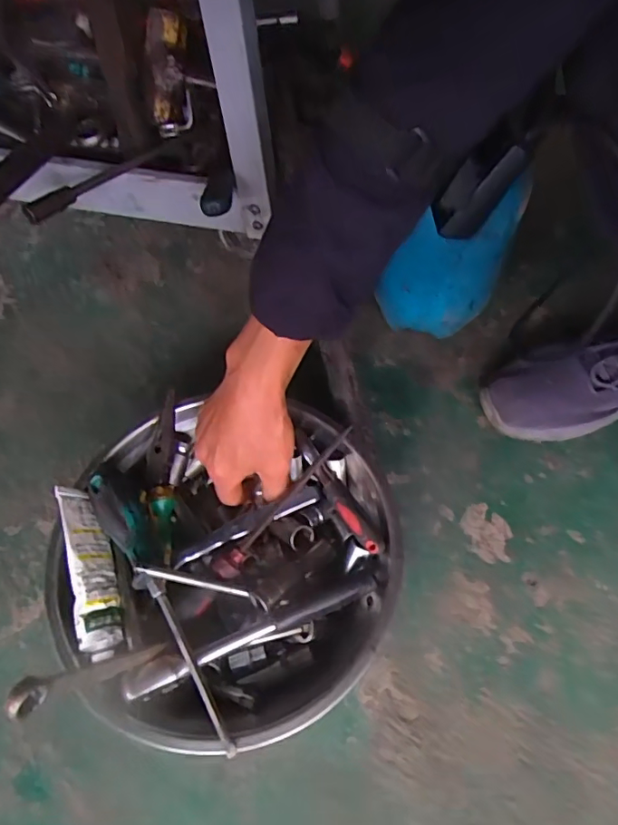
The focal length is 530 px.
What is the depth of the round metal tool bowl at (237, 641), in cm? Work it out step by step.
Opposite edges: (45, 578), (400, 578)
Physical span ≈ 29.9 cm
Apparent span = 400 − 45 = 355 px
Distance from the camera = focal length × physical span / apparent span = 530 × 29.9 / 355 = 44.6 cm
